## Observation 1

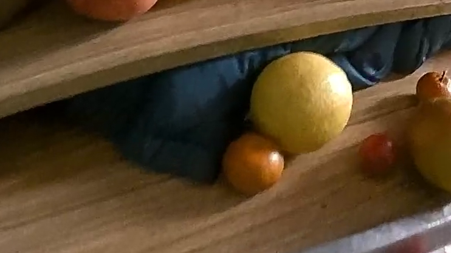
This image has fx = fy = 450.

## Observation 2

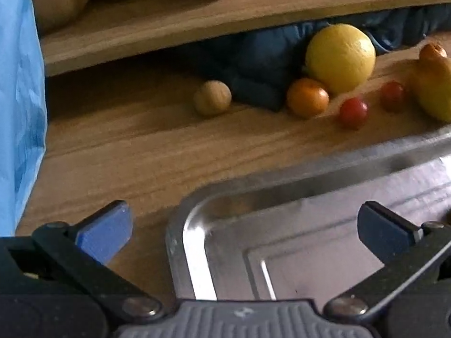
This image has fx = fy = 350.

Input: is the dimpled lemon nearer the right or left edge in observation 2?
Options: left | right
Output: right
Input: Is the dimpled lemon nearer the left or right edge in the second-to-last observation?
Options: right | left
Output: right
